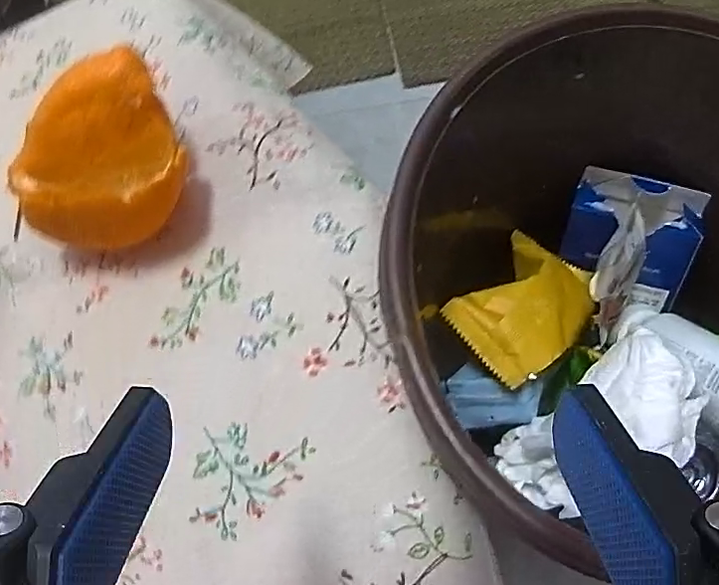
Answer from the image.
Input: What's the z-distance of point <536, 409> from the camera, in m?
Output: 0.33 metres
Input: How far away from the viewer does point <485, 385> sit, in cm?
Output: 33 centimetres
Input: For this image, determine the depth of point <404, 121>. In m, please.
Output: 0.59 metres
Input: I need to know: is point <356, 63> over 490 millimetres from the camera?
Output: Yes
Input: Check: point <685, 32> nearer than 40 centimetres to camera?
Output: Yes
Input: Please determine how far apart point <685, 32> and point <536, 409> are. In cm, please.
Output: 22 centimetres
